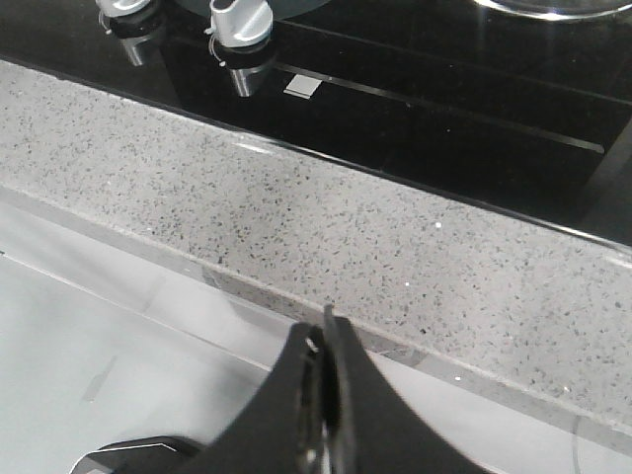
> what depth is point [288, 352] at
Around 0.097 m
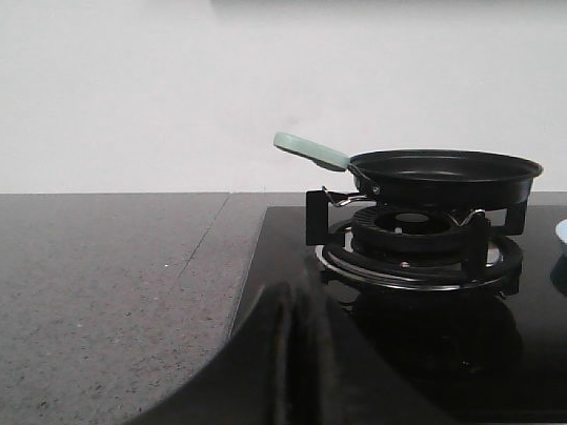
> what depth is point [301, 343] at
Around 0.109 m
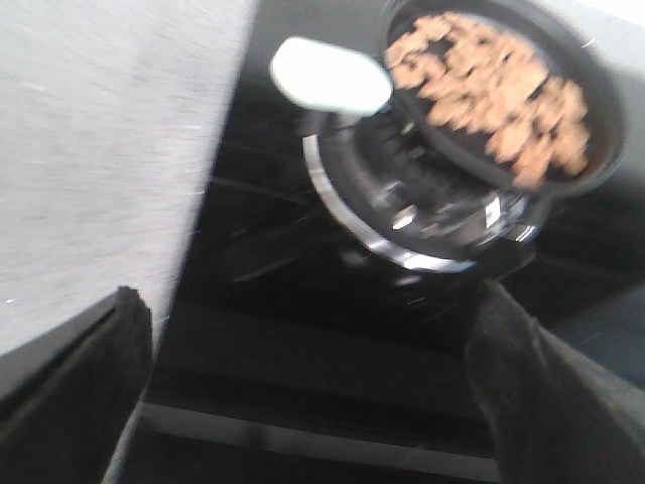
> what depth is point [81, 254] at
Around 0.268 m
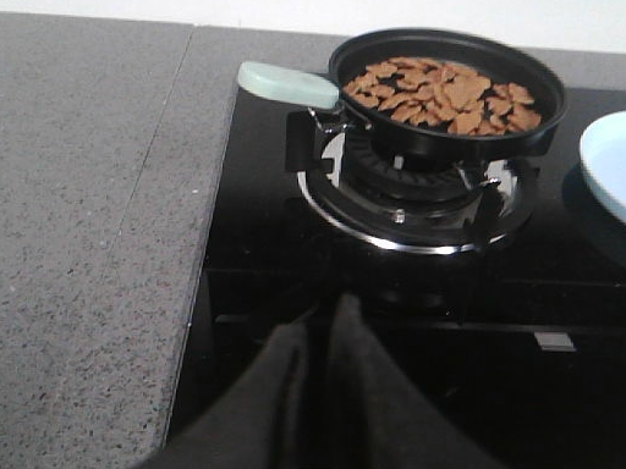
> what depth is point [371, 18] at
Around 0.663 m
